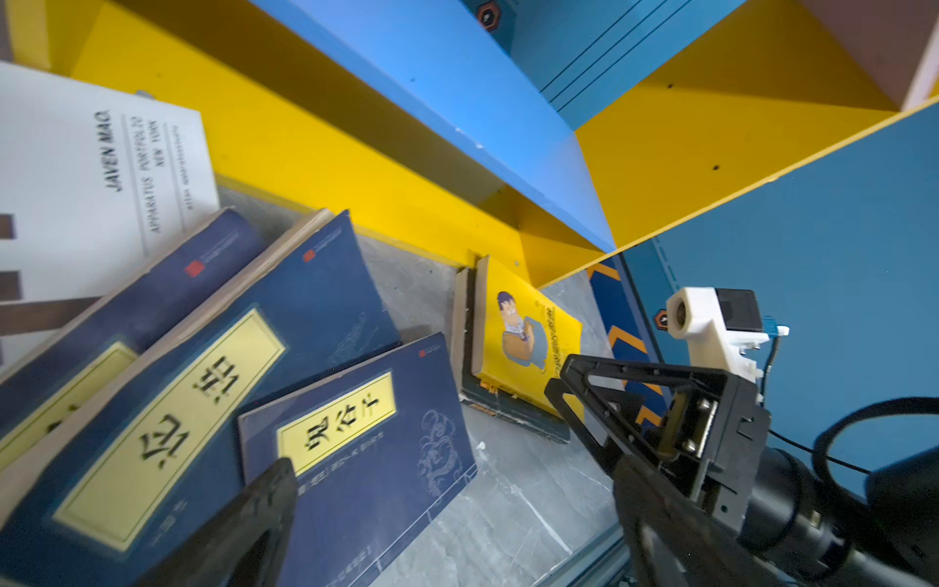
<question>In an unmirrored copy of the camera image, which side of the navy book at (369, 431) would the yellow book at (526, 335) appear on: right or left? Answer in JSON.</question>
<answer>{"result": "right"}</answer>
<question>If the yellow book at (526, 335) rolls and bumps the navy book at (369, 431), does the navy book at (369, 431) get pushed right or left as the camera sees it? Answer in JSON.</question>
<answer>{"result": "left"}</answer>
